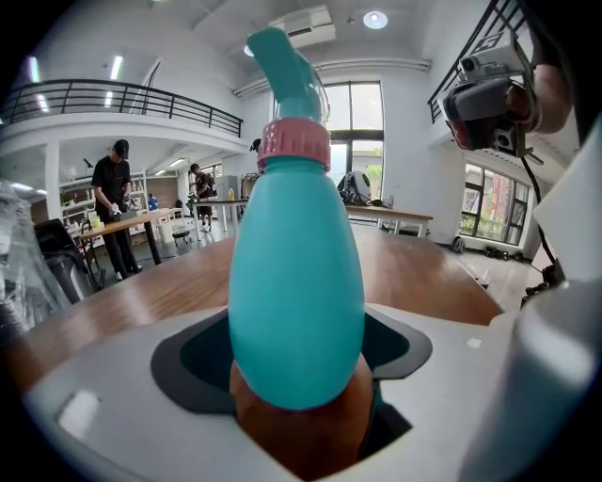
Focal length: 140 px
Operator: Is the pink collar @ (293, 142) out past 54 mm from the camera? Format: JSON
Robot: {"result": true}
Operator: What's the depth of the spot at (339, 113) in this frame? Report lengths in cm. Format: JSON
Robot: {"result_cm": 309.8}
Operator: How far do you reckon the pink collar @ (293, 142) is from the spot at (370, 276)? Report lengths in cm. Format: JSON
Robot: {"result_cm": 20.6}
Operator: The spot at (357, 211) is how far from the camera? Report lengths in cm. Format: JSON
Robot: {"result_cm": 113.7}
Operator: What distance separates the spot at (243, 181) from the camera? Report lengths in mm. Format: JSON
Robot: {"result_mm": 4097}
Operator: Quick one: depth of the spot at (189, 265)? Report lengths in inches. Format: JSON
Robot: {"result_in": 8.2}
